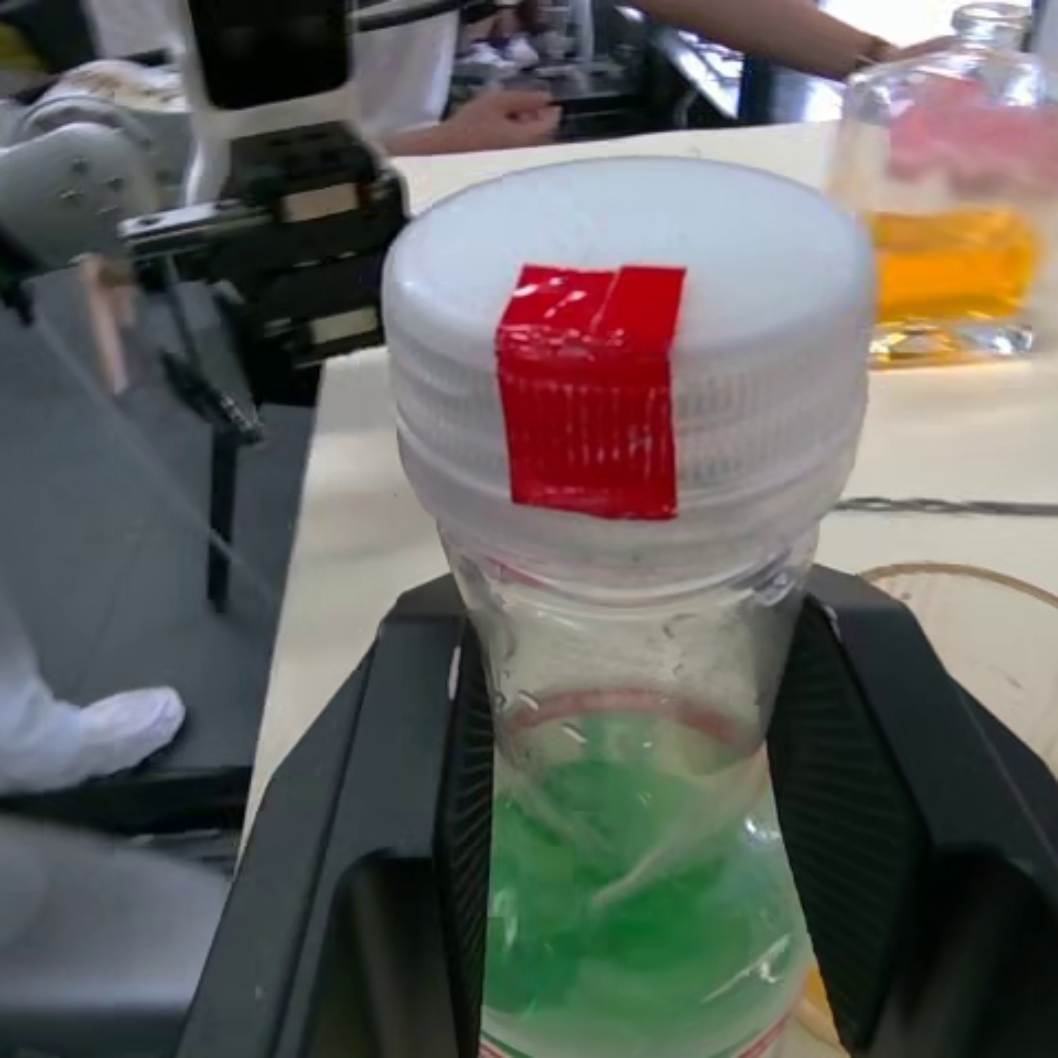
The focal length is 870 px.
If the photo is rotated 90 degrees clockwise, which ends up farther left: the bottle located at (966, 144) or the white cap located at (770, 364)?
The white cap

Is more or less of the white cap located at (770, 364) found on the photo's right half than on its left half?
More

If the aim is to nudge the bottle located at (966, 144) so it ends up nearer the white cap located at (770, 364), should the gripper contact the bottle located at (966, 144) on its left or right side from the camera's perspective?
Right

